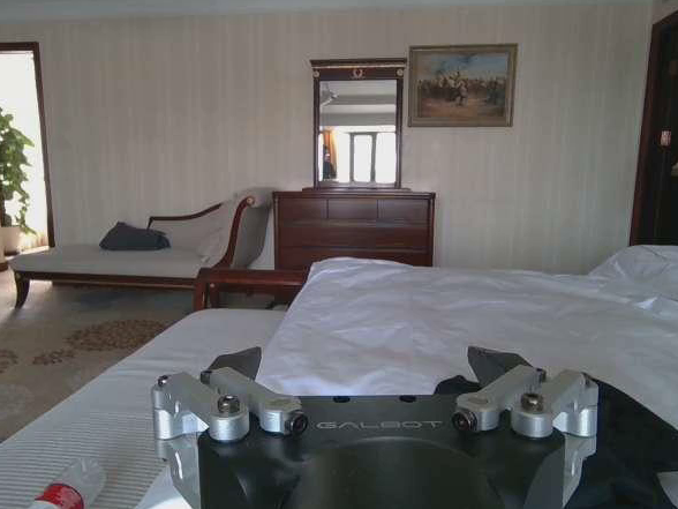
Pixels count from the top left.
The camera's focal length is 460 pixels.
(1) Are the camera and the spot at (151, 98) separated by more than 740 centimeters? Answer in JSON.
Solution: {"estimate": false}
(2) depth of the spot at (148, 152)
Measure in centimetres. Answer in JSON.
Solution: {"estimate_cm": 382}
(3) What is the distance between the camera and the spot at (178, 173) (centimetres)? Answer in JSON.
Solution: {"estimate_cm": 381}
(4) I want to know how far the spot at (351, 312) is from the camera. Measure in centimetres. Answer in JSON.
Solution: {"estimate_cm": 112}
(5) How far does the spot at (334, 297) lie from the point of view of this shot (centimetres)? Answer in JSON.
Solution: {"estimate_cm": 130}
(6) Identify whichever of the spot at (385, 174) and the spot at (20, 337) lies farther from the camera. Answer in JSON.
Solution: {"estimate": "spot at (385, 174)"}
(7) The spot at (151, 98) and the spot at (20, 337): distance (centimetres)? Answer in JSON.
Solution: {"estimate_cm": 209}
